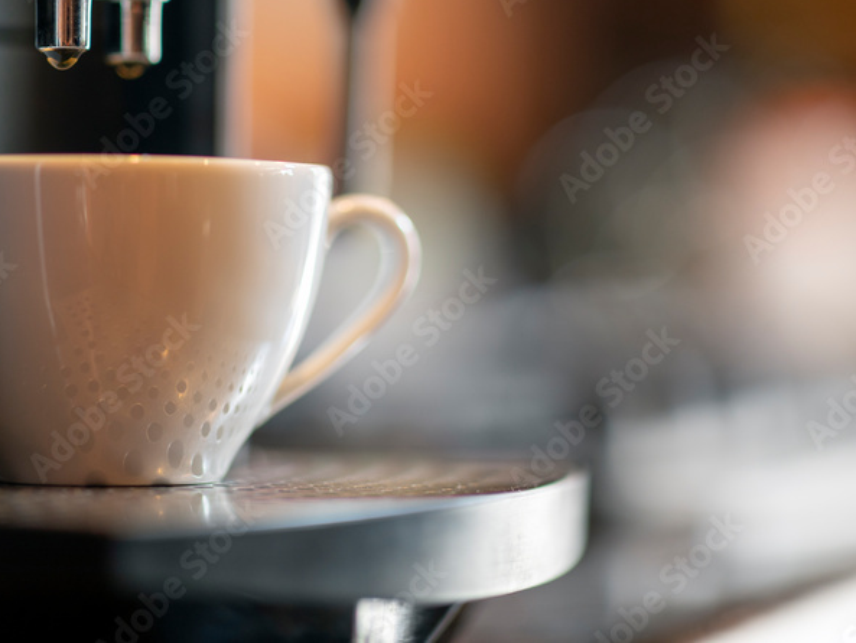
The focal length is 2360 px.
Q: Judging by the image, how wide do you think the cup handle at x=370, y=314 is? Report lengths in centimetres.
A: 2.2 centimeters.
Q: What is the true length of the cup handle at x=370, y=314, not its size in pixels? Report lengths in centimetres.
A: 5.9 centimeters.
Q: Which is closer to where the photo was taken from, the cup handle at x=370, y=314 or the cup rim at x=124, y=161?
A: The cup rim.
